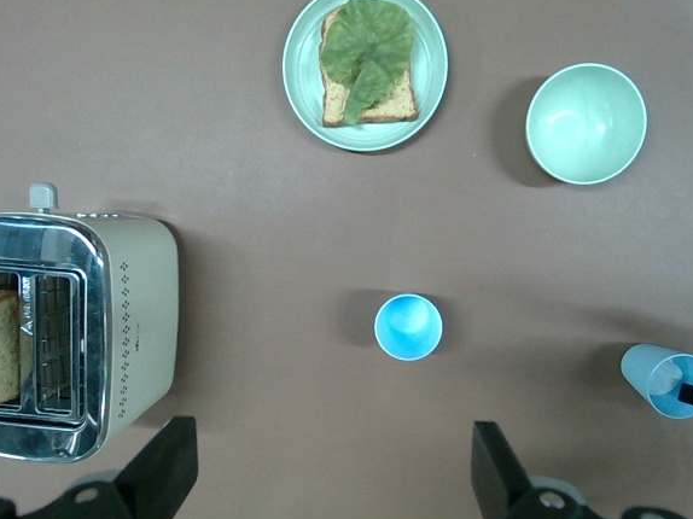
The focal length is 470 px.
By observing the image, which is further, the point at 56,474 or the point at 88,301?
the point at 56,474

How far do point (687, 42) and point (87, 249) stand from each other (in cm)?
71.7

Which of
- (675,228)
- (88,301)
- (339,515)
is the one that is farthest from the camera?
(339,515)

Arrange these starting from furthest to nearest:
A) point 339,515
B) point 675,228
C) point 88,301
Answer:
point 339,515, point 675,228, point 88,301

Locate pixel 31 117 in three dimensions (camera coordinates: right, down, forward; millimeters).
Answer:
(-414, -187, 632)

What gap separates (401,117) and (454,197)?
120 mm

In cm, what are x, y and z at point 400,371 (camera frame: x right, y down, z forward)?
(7.2, 15.0, 62.2)

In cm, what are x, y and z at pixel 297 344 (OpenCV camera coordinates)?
(-6.5, 11.5, 63.0)

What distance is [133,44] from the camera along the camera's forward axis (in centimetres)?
61.3

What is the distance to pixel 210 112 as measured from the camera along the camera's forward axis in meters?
0.61

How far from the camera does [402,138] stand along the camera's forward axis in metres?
0.57

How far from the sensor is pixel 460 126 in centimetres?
58.7

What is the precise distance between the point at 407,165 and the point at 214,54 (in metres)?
0.28

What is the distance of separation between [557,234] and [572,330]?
0.13 metres

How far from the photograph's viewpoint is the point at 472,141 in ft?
1.93

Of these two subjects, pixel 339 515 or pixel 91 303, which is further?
pixel 339 515

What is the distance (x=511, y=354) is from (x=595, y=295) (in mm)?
133

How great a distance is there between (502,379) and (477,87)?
0.38 meters

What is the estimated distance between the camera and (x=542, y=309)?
598 millimetres

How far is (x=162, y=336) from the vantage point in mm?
581

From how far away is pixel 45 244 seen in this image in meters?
0.46

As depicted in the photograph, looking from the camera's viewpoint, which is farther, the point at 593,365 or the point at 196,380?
the point at 196,380

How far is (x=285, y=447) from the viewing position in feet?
2.12
